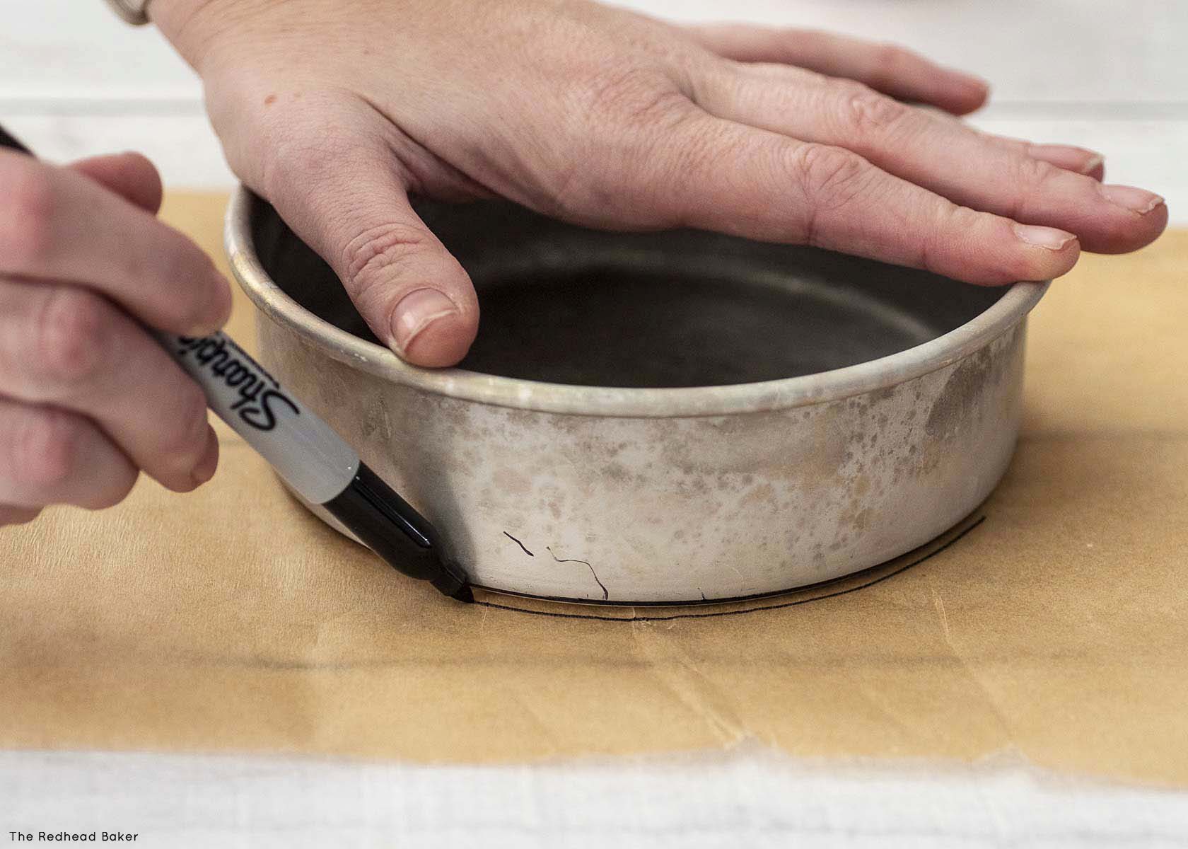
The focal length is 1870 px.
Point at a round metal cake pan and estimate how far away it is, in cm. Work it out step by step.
Position in the image: (660, 403)
Edge pixels: (261, 356), (1016, 433)
Apparent size = √((1016 - 261)² + (433 - 356)²) = 759 px
True size ≈ 15.3 cm
Distance = focal length × true size / apparent size = 1870 × 15.3 / 759 = 37.7 cm
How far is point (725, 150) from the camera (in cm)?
42.2
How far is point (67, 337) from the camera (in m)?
0.310
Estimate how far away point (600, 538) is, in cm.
36.7
